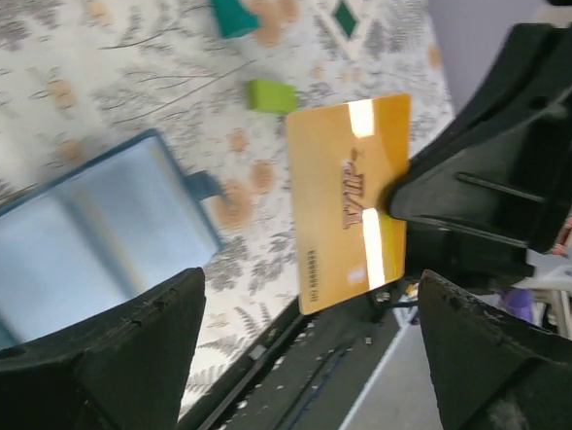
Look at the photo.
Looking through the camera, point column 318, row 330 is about 41cm away.
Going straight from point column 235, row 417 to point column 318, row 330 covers 12cm.
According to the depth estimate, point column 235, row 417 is 34cm from the camera.
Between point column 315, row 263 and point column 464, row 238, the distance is 33cm.
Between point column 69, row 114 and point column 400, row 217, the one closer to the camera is point column 400, row 217.
